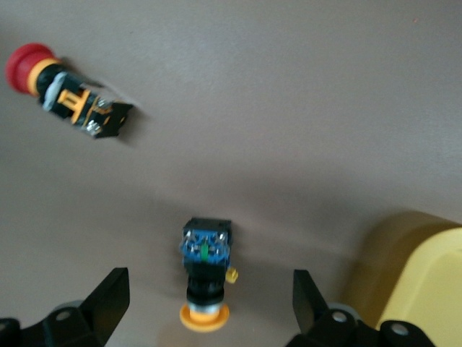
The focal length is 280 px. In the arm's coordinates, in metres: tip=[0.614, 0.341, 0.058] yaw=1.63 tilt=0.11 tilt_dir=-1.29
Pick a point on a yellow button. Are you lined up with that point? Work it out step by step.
Yellow button: at (206, 278)
Going straight down, the gripper lands at: (221, 254)
Offset right in the picture ~ -0.012 m
Offset up in the picture ~ -0.019 m
Picture right, in the arm's axes = (cos(yaw), sin(yaw)) = (cos(1.63), sin(1.63)) = (-0.059, 0.998)
Picture up, in the arm's axes = (-sin(yaw), cos(yaw)) = (-0.998, -0.059)
Move = offset right * picture right + offset up * picture up = -0.012 * (-0.059, 0.998) + (-0.019) * (-0.998, -0.059) = (0.020, -0.011) m
New position = tip + move = (0.614, 0.341) + (0.020, -0.011) = (0.634, 0.330) m
Distance to move = sqrt(0.020**2 + (-0.011)**2) = 0.023 m
Lined up (within 0.02 m)? 0.023 >= 0.02, so no
